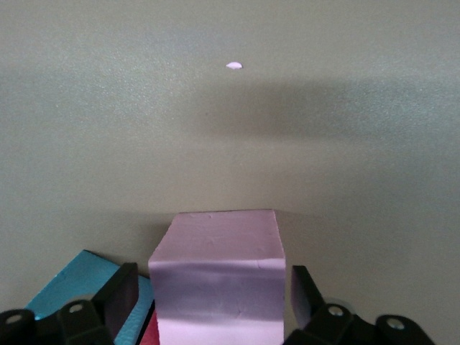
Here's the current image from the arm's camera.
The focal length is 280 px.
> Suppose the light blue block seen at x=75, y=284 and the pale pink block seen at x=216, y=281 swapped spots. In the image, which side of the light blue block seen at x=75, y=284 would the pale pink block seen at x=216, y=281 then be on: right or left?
left
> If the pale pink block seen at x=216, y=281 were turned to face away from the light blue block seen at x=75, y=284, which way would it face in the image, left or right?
right
